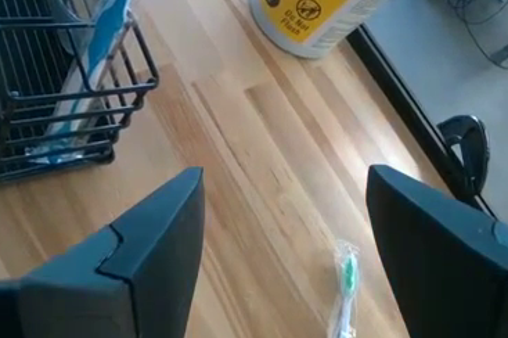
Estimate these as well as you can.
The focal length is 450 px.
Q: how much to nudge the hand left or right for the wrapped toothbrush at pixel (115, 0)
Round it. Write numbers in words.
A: Left by eight centimetres.
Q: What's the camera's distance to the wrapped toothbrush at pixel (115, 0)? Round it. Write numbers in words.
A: Twenty-two centimetres.
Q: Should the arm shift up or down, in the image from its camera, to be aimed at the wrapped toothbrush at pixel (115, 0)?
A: Up.
